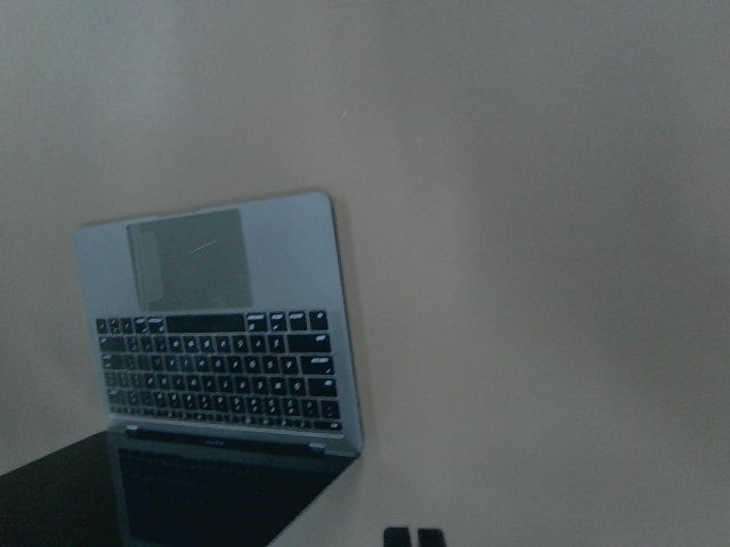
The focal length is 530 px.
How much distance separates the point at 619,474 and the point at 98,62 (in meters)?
0.557

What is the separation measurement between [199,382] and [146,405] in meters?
0.079

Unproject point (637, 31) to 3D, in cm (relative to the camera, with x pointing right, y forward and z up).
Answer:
(15.8, 30.7, 14.1)

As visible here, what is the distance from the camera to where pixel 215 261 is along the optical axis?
0.459 meters

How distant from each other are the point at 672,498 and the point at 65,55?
0.634 m

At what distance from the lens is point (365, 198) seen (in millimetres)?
397

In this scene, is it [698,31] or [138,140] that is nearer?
[698,31]

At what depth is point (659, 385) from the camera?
32.7 centimetres

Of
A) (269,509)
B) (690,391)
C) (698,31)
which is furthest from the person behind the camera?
(269,509)

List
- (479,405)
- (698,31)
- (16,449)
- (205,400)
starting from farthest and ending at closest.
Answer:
(16,449) > (205,400) > (479,405) > (698,31)

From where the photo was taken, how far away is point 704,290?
0.310 m

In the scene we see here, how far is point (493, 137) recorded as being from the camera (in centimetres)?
35.1

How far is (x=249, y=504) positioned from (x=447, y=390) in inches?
6.32

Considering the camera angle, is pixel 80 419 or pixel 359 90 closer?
pixel 359 90

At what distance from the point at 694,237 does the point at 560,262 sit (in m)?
0.076

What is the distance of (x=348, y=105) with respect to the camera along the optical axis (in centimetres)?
39.3

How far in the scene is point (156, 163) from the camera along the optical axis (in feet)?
1.588

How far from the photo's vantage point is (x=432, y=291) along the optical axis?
38.4cm

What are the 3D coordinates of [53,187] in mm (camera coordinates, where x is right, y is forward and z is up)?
(-328, 552, 89)

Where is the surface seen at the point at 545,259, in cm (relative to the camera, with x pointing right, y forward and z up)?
(11.8, 34.7, 0.8)

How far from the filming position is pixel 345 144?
399 mm

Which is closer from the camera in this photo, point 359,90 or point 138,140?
point 359,90

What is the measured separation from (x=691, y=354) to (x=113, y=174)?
0.502m
